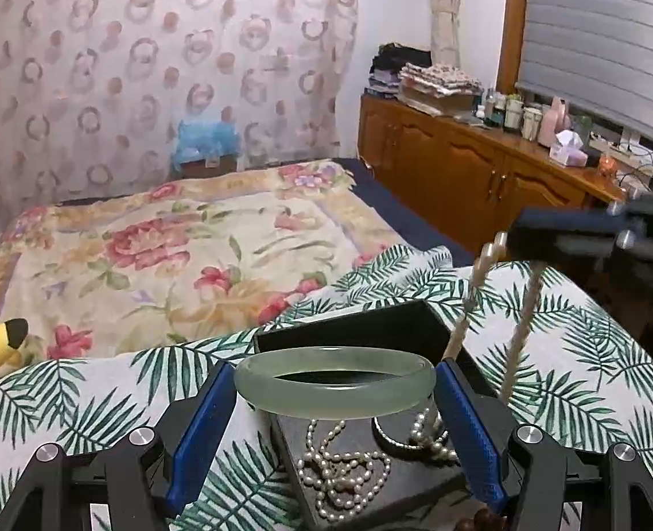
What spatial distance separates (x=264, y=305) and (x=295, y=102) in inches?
61.64

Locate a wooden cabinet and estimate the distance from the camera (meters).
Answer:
[469,166], 1.446 meters

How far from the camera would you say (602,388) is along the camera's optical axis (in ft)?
0.804

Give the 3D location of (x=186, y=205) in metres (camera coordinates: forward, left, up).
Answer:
(1.127, 0.478, 0.206)

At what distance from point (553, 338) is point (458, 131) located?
4.569 feet

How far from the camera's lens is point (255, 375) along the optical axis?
0.101m

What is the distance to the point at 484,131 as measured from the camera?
1.404m

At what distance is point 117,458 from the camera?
0.201ft

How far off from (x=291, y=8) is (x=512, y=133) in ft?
4.450

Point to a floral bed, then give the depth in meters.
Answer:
(177, 252), 0.902 meters

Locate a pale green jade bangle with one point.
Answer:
(335, 379)

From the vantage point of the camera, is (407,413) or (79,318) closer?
(407,413)

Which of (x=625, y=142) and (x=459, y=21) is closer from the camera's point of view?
(x=625, y=142)

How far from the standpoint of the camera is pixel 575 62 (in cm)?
116.5

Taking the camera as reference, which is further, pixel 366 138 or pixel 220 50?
pixel 366 138

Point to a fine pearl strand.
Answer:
[337,476]

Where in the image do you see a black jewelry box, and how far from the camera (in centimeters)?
(399, 489), 18.5 centimeters

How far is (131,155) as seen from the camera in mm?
1660

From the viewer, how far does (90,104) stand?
1.400m

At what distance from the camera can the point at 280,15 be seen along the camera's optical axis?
1.580 meters

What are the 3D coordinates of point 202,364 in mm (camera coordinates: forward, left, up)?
(261, 99, -78)

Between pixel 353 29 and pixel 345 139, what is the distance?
2.403 ft
